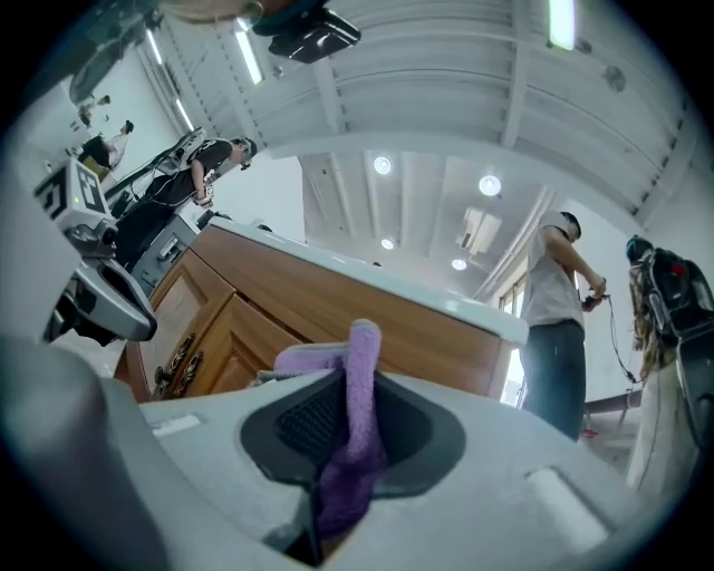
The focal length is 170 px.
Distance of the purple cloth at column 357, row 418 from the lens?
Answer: Approx. 7.8cm
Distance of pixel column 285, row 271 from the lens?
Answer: Approx. 18.7cm
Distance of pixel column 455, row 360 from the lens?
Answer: Approx. 11.4cm
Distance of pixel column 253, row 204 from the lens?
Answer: Approx. 296.8cm
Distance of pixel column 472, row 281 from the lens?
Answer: Approx. 600.6cm
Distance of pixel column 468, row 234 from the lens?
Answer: Approx. 478.2cm
